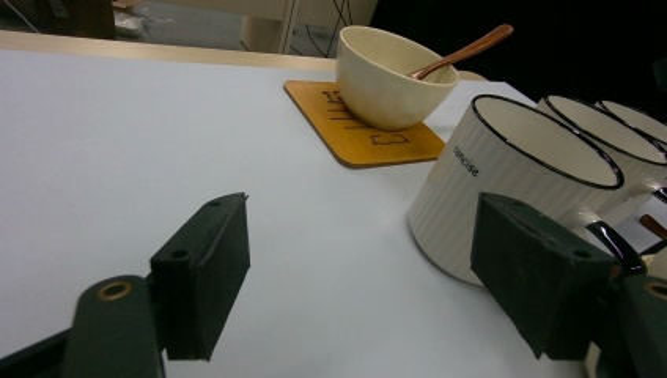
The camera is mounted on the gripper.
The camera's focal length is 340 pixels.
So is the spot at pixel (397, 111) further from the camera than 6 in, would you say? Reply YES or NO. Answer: YES.
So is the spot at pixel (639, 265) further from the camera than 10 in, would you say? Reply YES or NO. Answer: NO.
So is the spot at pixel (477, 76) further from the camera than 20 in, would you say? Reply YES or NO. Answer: YES.
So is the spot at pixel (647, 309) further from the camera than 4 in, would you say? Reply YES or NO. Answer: NO.
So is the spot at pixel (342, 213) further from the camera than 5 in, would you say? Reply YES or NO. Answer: YES.
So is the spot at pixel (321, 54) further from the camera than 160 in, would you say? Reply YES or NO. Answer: NO.
